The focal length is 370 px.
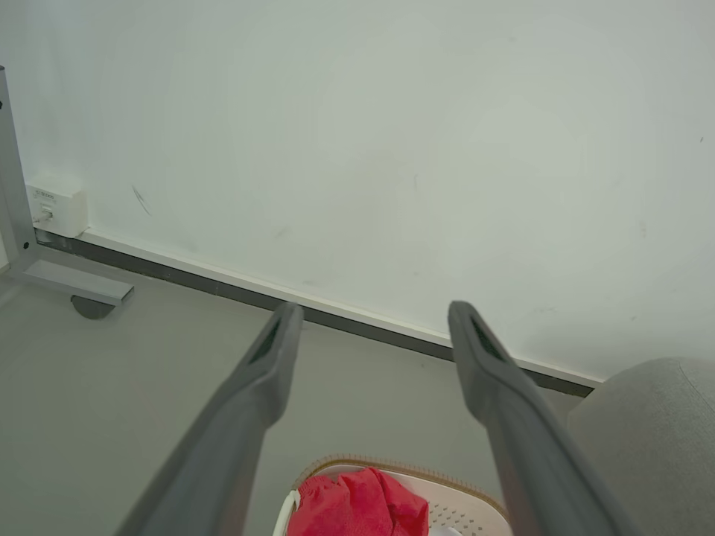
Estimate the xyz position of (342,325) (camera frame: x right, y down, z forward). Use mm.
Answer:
(-34, 132, 823)

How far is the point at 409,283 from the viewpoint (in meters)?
0.76

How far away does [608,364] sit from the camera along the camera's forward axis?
0.84 meters

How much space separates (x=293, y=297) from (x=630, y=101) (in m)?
0.68

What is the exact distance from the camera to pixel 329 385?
0.70 metres

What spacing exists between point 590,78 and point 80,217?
36.10 inches

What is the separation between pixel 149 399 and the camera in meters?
0.58

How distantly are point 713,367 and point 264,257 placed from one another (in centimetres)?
78.9

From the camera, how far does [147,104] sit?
1.984 ft

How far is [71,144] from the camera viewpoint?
64.8 centimetres

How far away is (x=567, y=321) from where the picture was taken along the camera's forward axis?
77.9cm

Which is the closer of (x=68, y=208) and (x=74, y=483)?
(x=74, y=483)

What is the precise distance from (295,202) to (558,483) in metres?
0.66

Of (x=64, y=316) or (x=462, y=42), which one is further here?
(x=64, y=316)

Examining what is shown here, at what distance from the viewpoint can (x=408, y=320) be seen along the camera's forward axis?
31.86 inches

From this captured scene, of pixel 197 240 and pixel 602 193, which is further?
pixel 197 240

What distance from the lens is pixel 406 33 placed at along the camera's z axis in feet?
1.74

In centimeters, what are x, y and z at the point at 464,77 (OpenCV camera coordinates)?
(16.2, -28.9, 55.3)

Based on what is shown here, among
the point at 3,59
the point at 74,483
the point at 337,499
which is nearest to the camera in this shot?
the point at 337,499

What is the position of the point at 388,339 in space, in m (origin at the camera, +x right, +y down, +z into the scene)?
(0.072, 0.166, 0.833)

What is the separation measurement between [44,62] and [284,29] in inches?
15.71

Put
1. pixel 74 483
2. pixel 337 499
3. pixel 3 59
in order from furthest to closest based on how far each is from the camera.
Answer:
1. pixel 3 59
2. pixel 74 483
3. pixel 337 499

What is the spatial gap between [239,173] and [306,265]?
0.710 feet
